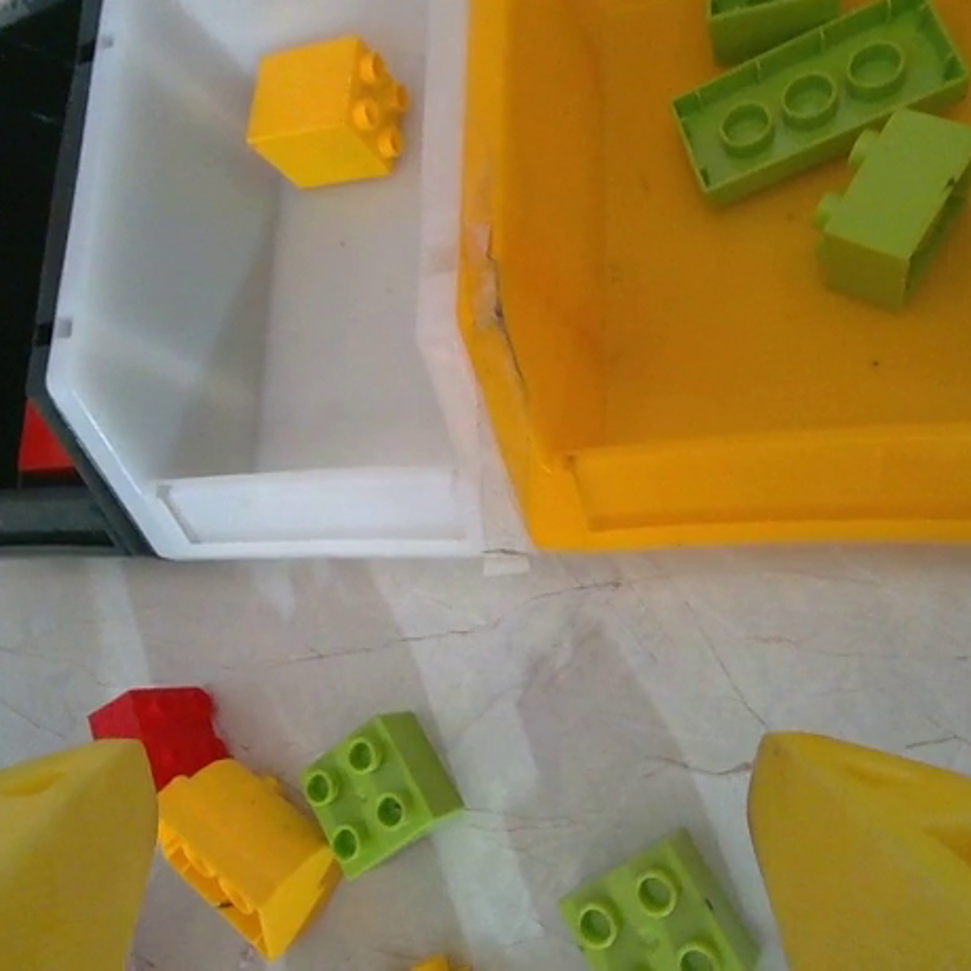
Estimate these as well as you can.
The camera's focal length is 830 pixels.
Width-wise, the yellow lego comes in at 2in.
The z-distance from the camera to the yellow lego is 10in.
